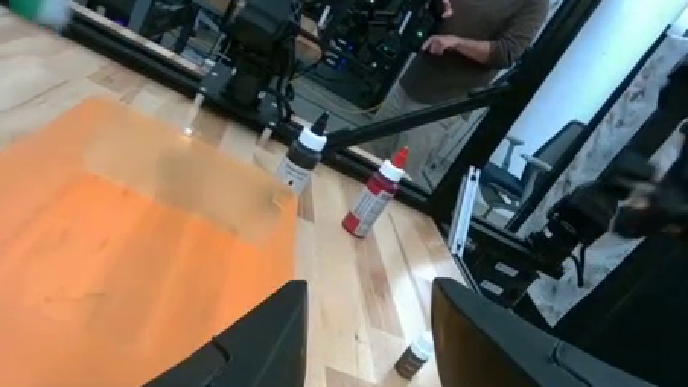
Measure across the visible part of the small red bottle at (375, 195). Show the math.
True span ≈ 12.4 cm
Endpoints: (350, 233), (407, 150)
Span in the image = √((407 - 350)² + (233 - 150)²) = 101 px
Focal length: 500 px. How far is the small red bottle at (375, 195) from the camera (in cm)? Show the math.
Distance = focal length × true span / span in the image = 500 × 12.4 / 101 = 61.4 cm
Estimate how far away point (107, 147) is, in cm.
43.0
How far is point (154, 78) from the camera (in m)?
0.720
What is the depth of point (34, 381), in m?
0.228
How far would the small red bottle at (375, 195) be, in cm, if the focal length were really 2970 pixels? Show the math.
Distance = focal length × true span / span in the image = 2970 × 12.4 / 101 = 364.6 cm
